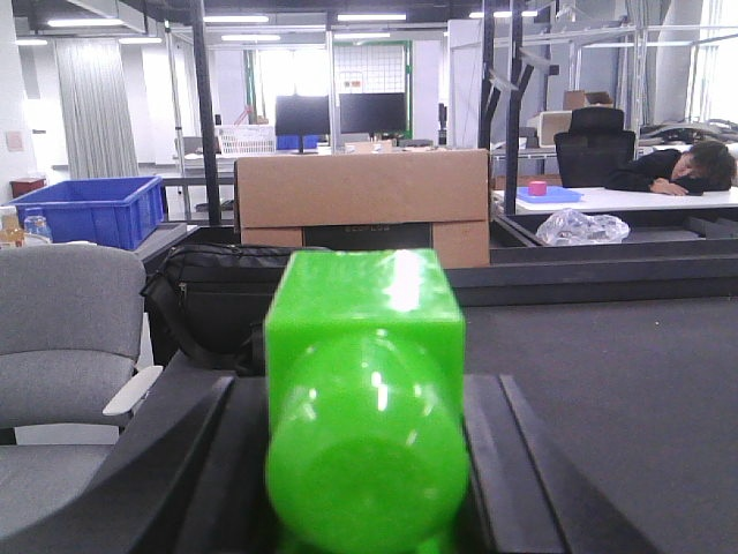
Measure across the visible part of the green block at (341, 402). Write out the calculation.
Actual size ≈ 2.8 cm
Edges: (269, 403), (463, 401)
Size in pixels = sqrt((463 - 269)^2 + (403 - 401)^2) = 194 px
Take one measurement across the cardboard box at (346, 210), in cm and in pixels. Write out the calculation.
Actual size ≈ 45.0 cm
Edges: (239, 212), (488, 208)
Size in pixels = sqrt((488 - 239)^2 + (212 - 208)^2) = 249 px
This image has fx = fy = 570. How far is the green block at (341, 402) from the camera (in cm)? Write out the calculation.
Depth = focal length * actual size / size in pixels = 570 * 2.8 / 194 = 8.2 cm
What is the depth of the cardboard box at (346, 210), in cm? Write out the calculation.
Depth = focal length * actual size / size in pixels = 570 * 45.0 / 249 = 103.0 cm
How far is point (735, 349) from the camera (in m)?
0.845
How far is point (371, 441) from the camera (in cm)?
7.2
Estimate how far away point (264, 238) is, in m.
1.024
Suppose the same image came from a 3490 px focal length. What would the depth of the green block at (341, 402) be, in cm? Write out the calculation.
Depth = focal length * actual size / size in pixels = 3490 * 2.8 / 194 = 50.4 cm
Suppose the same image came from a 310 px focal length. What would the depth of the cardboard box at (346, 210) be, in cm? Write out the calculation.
Depth = focal length * actual size / size in pixels = 310 * 45.0 / 249 = 56.0 cm
